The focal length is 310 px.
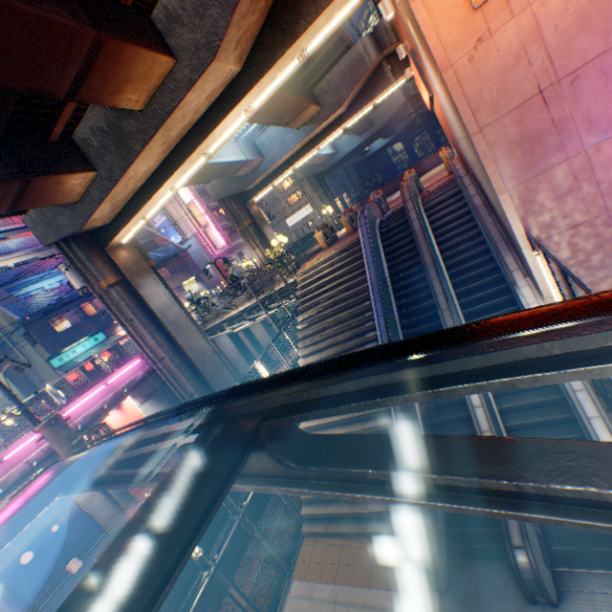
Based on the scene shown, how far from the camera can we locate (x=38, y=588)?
35.6 ft

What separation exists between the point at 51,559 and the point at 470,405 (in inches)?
617

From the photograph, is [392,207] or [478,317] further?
[392,207]

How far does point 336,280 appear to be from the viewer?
534 inches

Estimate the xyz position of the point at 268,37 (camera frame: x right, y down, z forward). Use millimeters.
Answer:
(-1121, -7958, 9078)

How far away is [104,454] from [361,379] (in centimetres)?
320

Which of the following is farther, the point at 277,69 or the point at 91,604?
the point at 277,69

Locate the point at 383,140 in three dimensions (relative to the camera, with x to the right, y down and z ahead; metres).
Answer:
(15.72, -33.46, 61.72)

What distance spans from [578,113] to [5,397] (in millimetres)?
32614

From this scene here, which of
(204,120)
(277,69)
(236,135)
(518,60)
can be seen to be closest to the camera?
(518,60)

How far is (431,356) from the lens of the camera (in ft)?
4.62

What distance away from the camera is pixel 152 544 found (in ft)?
5.06

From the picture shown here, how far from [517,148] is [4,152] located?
47.0 ft

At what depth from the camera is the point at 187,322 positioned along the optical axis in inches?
691

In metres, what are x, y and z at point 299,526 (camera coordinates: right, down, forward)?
(-0.20, 7.08, 9.83)

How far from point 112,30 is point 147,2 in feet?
8.36

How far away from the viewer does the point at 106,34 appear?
7.03 metres

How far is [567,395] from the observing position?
22.3 feet

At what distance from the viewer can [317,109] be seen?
66.8 ft

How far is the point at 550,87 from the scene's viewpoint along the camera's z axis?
625 cm

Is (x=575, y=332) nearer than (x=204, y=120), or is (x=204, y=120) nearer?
(x=575, y=332)

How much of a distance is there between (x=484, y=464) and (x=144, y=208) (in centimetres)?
1540

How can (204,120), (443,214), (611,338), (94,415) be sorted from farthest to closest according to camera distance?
(94,415) > (443,214) > (204,120) > (611,338)
